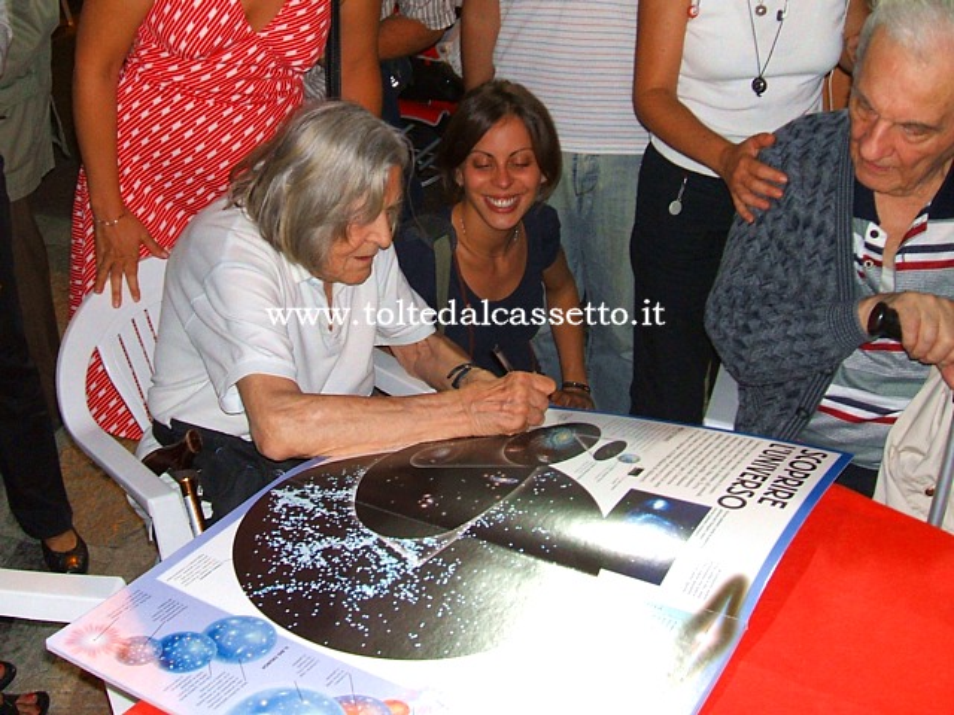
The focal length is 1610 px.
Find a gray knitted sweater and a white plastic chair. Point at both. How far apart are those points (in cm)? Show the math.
Gray knitted sweater: at (792, 285), depth ~ 223.3 cm
White plastic chair: at (134, 383), depth ~ 246.0 cm
Gap across the image ~ 97.3 cm
Depth gap = 246.0 - 223.3 = 22.7 cm
Straight-line distance = sqrt(gap across the image**2 + depth gap**2) = sqrt(97.3**2 + 22.7**2) = 99.9 cm
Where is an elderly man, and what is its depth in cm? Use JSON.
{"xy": [310, 318], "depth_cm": 225.9}
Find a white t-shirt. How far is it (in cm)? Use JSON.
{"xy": [261, 325], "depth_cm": 213.1}
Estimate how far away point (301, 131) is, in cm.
216.0
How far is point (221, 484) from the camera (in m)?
2.187
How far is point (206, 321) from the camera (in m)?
2.171
